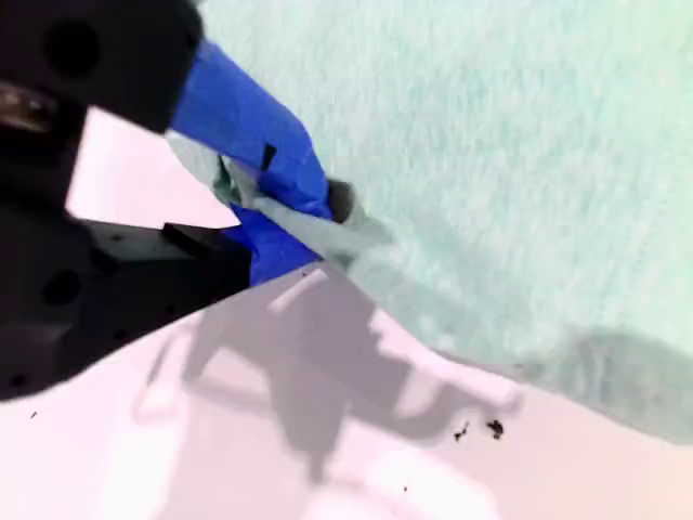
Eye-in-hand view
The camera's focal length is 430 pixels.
### Please tell me whether the surface at <394, 503> or the surface at <651, 442> is farther from the camera.
the surface at <394, 503>

